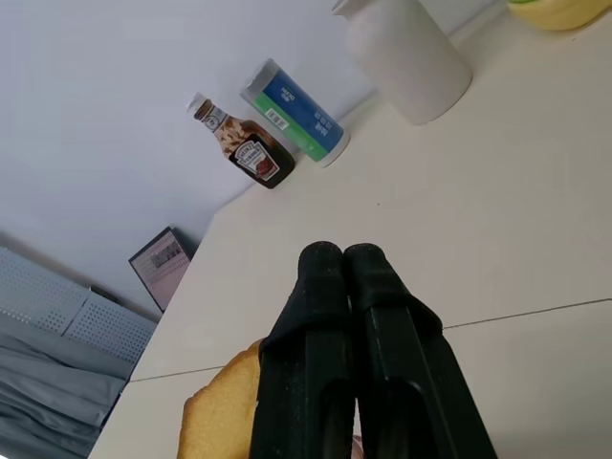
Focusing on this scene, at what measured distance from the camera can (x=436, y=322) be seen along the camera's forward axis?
0.226 ft

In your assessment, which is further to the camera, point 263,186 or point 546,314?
point 263,186

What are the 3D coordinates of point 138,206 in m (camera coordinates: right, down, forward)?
(-0.393, -0.059, 0.909)

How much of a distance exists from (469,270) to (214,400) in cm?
23.6

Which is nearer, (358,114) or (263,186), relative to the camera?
(358,114)

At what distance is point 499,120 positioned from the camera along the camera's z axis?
0.964 ft

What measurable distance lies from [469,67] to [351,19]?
12.8cm

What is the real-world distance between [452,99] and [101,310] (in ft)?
4.537

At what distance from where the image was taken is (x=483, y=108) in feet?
1.051

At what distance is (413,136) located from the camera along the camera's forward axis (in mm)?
381

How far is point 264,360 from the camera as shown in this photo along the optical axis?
65mm

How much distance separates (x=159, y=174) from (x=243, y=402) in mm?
623

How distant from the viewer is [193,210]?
2.839 feet

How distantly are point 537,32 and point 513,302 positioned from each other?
0.857 feet

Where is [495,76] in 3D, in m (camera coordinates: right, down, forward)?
(0.174, -0.137, 0.334)

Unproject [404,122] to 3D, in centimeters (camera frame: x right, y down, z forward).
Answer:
(11.4, -11.8, 41.4)

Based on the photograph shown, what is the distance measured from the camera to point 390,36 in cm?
32.7

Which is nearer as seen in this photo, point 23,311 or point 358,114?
point 358,114

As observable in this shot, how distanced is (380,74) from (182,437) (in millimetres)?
374

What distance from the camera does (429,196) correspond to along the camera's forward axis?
11.99 inches

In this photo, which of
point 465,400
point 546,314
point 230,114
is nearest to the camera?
point 465,400

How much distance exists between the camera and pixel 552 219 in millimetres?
208

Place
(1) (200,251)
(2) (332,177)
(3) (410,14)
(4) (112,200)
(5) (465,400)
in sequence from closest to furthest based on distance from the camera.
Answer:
(5) (465,400), (3) (410,14), (2) (332,177), (1) (200,251), (4) (112,200)
